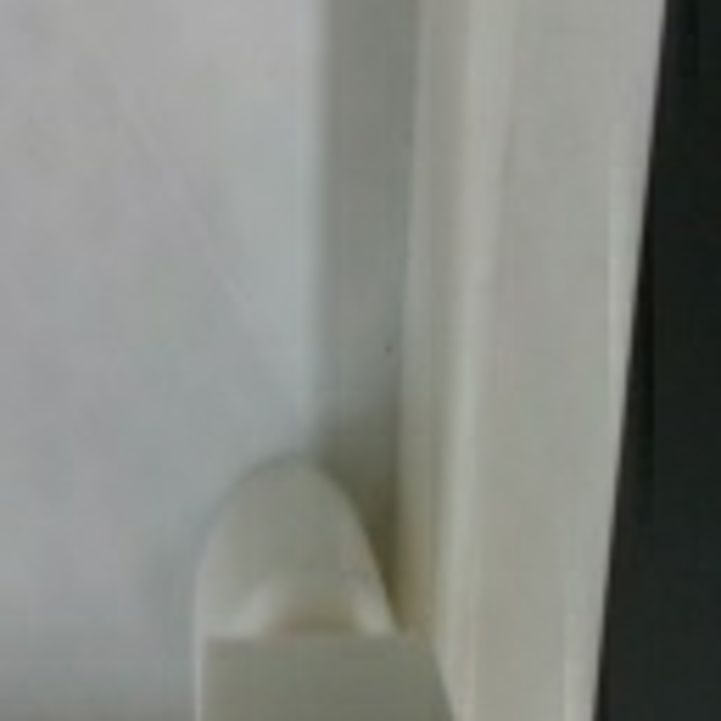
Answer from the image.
please estimate depth for the spot at pixel x=220, y=215
It's 14.3 cm away.

please estimate depth for the spot at pixel x=164, y=304
It's 14.3 cm away.

please estimate depth for the spot at pixel x=259, y=75
It's 14.0 cm away.

please estimate depth for the spot at pixel x=108, y=299
It's 14.1 cm away.

please estimate depth for the spot at pixel x=544, y=187
It's 12.4 cm away.

please estimate depth for the spot at pixel x=572, y=410
It's 13.0 cm away.

Let me check the distance from the spot at pixel x=544, y=187 to the spot at pixel x=108, y=299.
About 6.9 cm, straight-line.

